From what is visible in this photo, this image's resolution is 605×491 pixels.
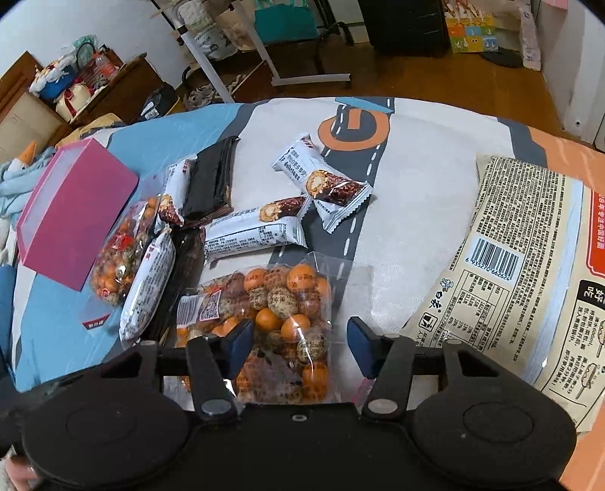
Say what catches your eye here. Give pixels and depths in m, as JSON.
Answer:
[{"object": "pink cardboard box", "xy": [75, 215], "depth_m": 0.298}, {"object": "printed bed sheet", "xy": [415, 188], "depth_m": 0.201}, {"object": "large beige printed pouch", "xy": [529, 264], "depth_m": 0.108}]

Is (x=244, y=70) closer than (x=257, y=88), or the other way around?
(x=257, y=88)

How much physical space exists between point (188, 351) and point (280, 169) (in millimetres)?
216

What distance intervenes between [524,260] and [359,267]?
0.354ft

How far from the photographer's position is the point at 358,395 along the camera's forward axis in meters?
0.15

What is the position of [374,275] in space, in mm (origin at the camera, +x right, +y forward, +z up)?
(50, 182, -9)

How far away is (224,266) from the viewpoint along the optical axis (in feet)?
0.77

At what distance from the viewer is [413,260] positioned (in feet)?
0.58

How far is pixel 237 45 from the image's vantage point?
45.01 inches

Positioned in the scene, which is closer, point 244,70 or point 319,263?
point 319,263

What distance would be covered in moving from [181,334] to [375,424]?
181 millimetres

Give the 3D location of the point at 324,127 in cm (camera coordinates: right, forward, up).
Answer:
(2.8, 27.9, 14.4)

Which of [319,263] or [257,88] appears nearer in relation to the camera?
[319,263]

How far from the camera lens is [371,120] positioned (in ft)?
0.84

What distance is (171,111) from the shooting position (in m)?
1.01

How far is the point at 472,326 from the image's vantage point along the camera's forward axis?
0.370 feet

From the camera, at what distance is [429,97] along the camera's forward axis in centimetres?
84.0

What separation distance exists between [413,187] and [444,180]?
2.7 cm
